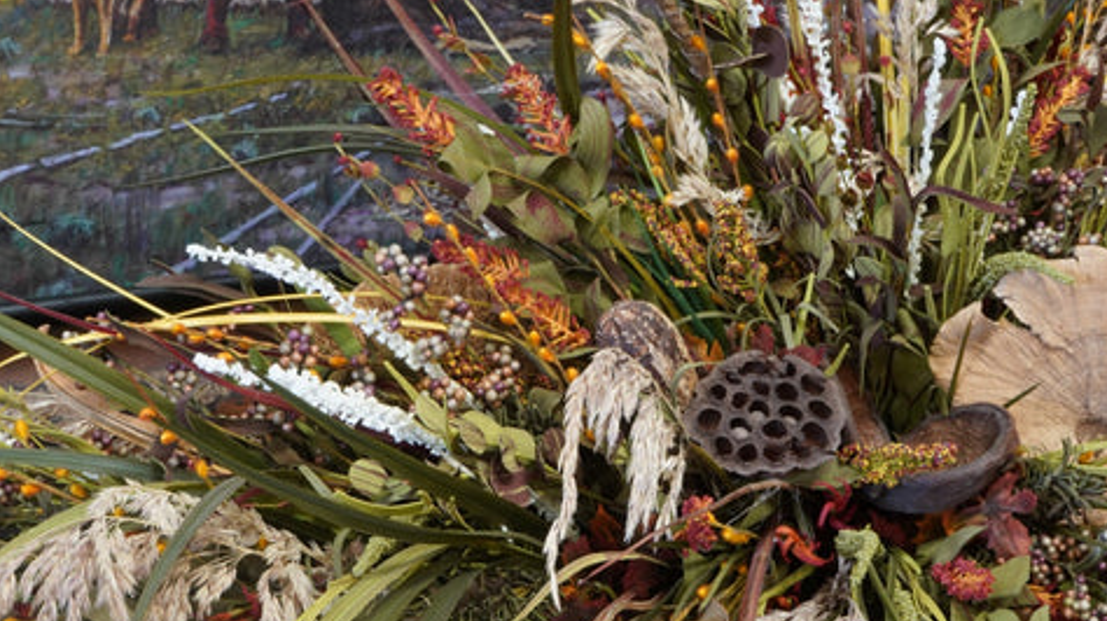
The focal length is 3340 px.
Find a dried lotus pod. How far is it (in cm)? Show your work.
Location: (769, 414)
Edges: (685, 409), (848, 419)
Size in the image = sqrt((848 - 685)**2 + (419 - 409)**2) = 163 px
Physical size ~ 10.2 cm
Distance from the camera = focal length * physical size / size in the image = 3340 * 10.2 / 163 = 209.0 cm
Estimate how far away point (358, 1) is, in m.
2.662
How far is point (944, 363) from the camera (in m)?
2.194
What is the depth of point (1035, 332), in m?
2.188
